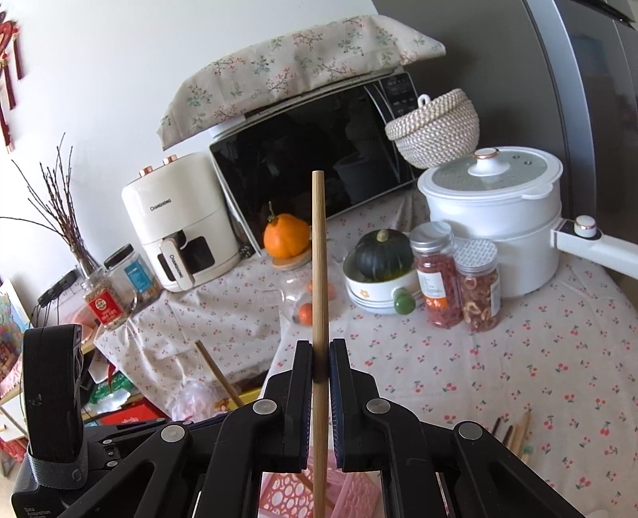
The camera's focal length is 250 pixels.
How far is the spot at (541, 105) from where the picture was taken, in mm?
~398 mm
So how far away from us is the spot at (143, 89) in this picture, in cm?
~63.8 cm
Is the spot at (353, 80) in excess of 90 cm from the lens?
no
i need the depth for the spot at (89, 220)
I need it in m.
~0.726 m
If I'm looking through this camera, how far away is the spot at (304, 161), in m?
~0.555 m
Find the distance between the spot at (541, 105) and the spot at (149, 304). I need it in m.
~0.996 m
